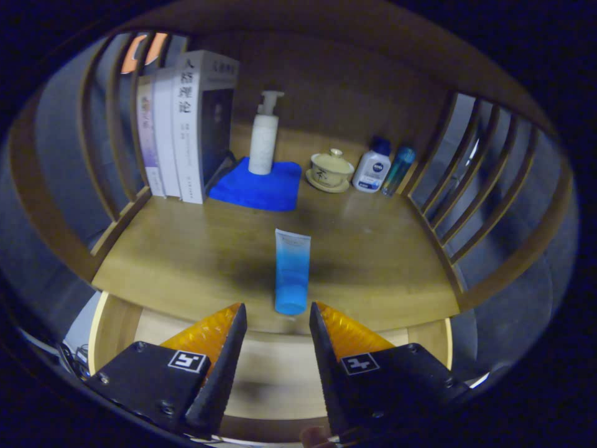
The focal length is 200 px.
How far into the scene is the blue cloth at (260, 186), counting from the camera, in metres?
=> 0.323 m.
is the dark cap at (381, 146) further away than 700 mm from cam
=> No.
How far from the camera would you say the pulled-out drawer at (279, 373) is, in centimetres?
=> 20.8 cm.
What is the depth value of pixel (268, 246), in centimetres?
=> 25.5 cm.
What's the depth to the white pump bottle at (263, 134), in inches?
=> 12.3 in.
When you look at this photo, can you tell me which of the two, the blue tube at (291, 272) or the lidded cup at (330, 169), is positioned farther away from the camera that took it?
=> The lidded cup.
